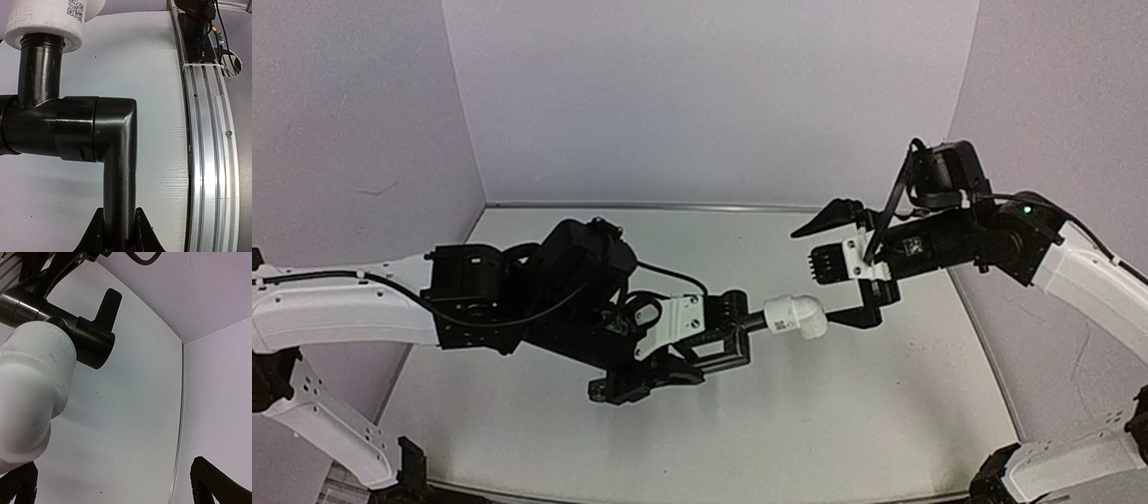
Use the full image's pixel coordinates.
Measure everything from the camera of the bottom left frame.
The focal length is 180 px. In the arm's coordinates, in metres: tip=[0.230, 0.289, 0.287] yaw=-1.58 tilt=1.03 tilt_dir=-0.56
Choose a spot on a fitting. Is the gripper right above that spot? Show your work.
Fitting: at (18, 409)
Spot straight below the gripper: (16, 445)
Error right in the image ~ -0.061 m
Error up in the image ~ 0.023 m
Image right, in the arm's axes = (cos(yaw), sin(yaw)) = (cos(-1.58), sin(-1.58)) = (-0.009, -1.000)
Image up, in the arm's axes = (-sin(yaw), cos(yaw)) = (1.000, -0.009)
Move = error right * image right + error up * image up = -0.061 * (-0.009, -1.000) + 0.023 * (1.000, -0.009) = (0.024, 0.061) m
Target = tip + move = (0.230, 0.289) + (0.024, 0.061) = (0.254, 0.350) m
Distance to move = sqrt(0.024**2 + 0.061**2) = 0.066 m
Lined up (within 0.02 m)? 0.066 >= 0.02, so no
